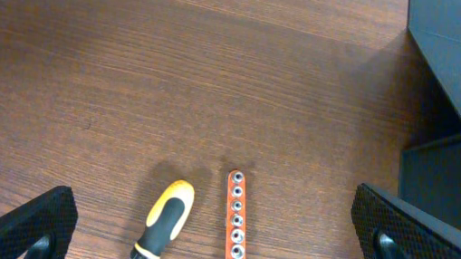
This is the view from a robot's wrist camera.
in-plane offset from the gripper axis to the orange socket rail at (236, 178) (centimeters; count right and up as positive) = [1.9, -11.5]
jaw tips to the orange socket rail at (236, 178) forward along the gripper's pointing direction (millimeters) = 140
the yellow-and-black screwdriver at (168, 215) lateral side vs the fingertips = left
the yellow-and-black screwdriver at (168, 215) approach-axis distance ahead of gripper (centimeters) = 10.6
